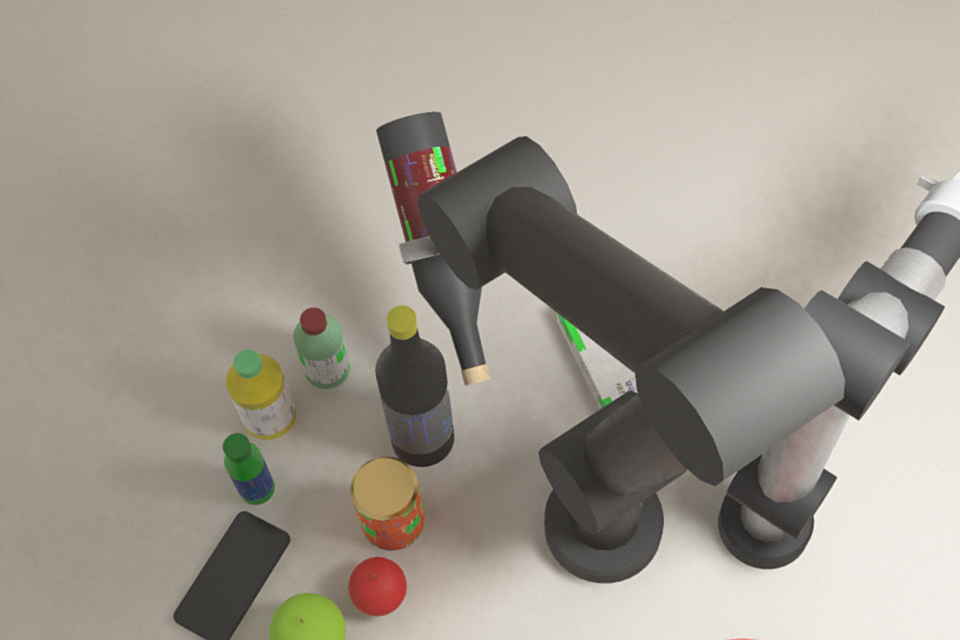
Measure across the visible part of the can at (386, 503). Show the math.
Actual span ≈ 7.1 cm
Opposite edges: (356, 510), (420, 496)
Span in pixels = sqrt((420 - 356)^2 + (510 - 496)^2) = 66 px
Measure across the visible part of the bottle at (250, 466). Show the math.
Actual span ≈ 4.1 cm
Opposite edges: (230, 477), (264, 460)
Span in pixels = sqrt((264 - 230)^2 + (477 - 460)^2) = 38 px
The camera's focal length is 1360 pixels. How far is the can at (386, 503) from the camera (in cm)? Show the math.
Distance = focal length * actual span / span in pixels = 1360 * 7.1 / 66 = 146.3 cm
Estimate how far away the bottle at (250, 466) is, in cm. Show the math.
Distance = focal length * actual span / span in pixels = 1360 * 4.1 / 38 = 146.7 cm
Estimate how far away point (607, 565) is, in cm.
150.6
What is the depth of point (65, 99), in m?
1.880
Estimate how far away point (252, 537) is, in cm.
156.4
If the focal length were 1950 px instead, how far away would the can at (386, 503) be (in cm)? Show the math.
Distance = focal length * actual span / span in pixels = 1950 * 7.1 / 66 = 209.8 cm
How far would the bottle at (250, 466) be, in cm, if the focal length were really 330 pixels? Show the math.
Distance = focal length * actual span / span in pixels = 330 * 4.1 / 38 = 35.6 cm
